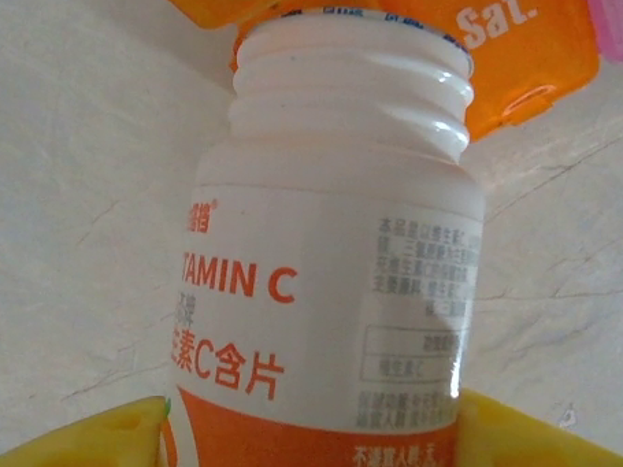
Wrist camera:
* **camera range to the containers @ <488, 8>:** 8.9 centimetres
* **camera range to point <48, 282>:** 14.0 centimetres
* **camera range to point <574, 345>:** 16.2 centimetres
